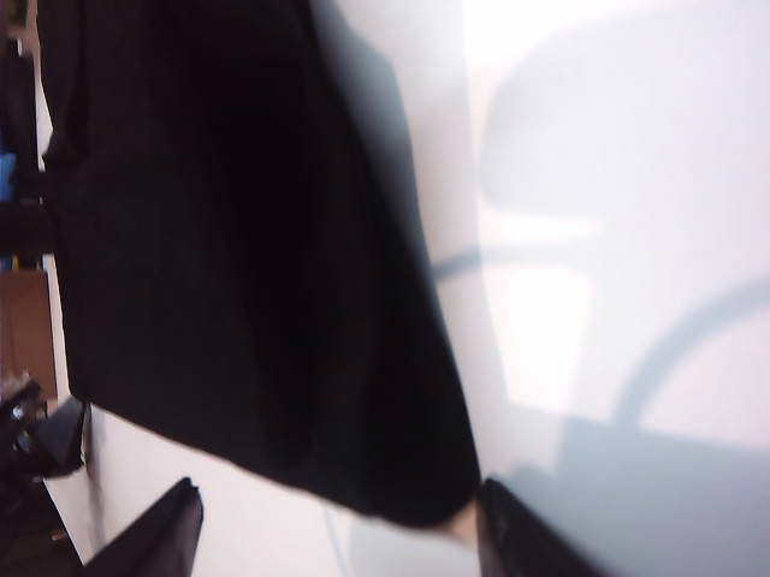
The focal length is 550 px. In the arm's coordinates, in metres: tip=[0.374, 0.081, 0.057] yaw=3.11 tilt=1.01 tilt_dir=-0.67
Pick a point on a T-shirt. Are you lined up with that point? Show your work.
T-shirt: at (408, 474)
Where the gripper would land if it went straight down: (462, 465)
Offset right in the image ≈ -0.013 m
Offset up in the image ≈ -0.005 m
Image right, in the arm's axes = (cos(yaw), sin(yaw)) = (cos(3.11), sin(3.11)) = (-1.000, 0.032)
Image up, in the arm's axes = (-sin(yaw), cos(yaw)) = (-0.032, -1.000)
Move = offset right · image right + offset up · image up = -0.013 · (-1.000, 0.032) + (-0.005) · (-0.032, -1.000) = (0.013, 0.005) m
Target = tip + move = (0.374, 0.081) + (0.013, 0.005) = (0.387, 0.086) m
Distance to move = √(0.013² + 0.005²) = 0.014 m
Lined up (within 0.02 m)? 0.014 < 0.02, so yes
